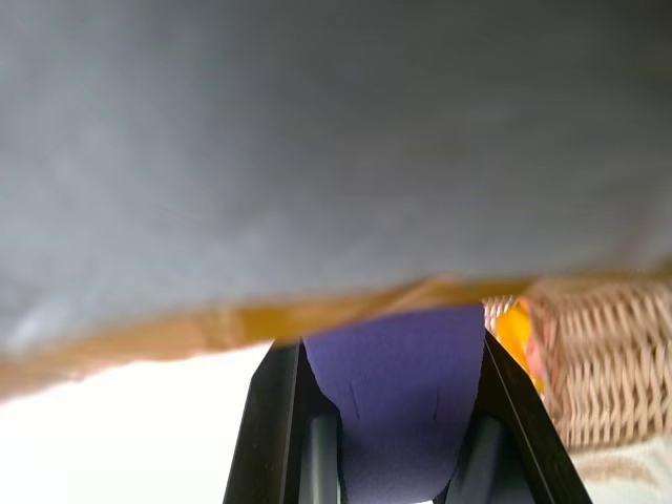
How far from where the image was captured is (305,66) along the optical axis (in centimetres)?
12.7

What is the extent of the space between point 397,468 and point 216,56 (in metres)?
0.121

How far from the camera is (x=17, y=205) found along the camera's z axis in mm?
154

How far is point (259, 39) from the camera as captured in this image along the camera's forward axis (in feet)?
0.404

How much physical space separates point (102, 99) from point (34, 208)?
0.177 ft

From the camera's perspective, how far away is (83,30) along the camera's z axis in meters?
0.121

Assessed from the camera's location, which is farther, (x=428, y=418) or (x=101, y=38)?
(x=101, y=38)

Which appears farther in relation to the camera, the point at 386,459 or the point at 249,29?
the point at 249,29

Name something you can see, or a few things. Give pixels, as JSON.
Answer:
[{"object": "wicker basket", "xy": [604, 358]}]

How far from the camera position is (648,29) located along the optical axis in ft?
0.411

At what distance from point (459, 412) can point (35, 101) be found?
15.3cm

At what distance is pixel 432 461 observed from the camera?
6.7 cm

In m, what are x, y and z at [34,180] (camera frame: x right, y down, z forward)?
(-0.108, -0.027, 0.147)

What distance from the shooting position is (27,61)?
0.126 metres

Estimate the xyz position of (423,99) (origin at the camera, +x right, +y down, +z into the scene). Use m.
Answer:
(0.028, -0.050, 0.132)

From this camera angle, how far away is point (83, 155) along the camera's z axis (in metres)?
0.143

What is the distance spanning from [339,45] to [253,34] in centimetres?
2.6

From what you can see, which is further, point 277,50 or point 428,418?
point 277,50
